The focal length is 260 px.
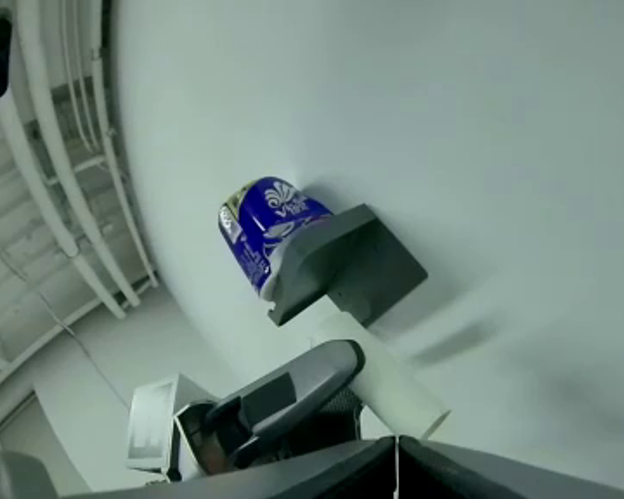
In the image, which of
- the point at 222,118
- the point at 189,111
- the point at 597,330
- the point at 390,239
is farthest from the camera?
the point at 189,111

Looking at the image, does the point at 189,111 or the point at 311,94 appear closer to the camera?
the point at 311,94

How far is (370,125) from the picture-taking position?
22.6cm

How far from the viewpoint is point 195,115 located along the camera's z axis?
50.1cm

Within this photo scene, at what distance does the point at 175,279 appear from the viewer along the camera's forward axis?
1.654 meters

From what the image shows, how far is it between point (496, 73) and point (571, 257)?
136 millimetres

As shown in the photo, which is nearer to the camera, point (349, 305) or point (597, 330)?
point (597, 330)

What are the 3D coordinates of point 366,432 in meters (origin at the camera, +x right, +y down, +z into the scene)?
(0.109, 0.441, 0.530)

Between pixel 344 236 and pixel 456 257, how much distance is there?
104mm

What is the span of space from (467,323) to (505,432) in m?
0.179

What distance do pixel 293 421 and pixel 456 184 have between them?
20.5 centimetres

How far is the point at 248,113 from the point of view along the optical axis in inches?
14.27

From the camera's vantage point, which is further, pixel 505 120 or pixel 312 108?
pixel 312 108

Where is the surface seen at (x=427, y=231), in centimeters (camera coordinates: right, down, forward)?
(10.0, -1.9, 21.9)

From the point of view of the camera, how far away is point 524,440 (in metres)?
0.194

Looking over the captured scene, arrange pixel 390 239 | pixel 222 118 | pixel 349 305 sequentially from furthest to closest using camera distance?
pixel 222 118 → pixel 349 305 → pixel 390 239

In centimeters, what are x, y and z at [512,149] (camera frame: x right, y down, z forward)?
(12.5, -7.4, 14.0)

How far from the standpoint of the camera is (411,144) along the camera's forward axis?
0.661 feet

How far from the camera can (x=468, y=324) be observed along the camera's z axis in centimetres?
21.5

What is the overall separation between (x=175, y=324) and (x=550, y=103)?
8.997 feet

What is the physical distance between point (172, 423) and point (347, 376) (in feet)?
0.417

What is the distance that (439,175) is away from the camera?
0.192 metres

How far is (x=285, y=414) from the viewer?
14.6cm
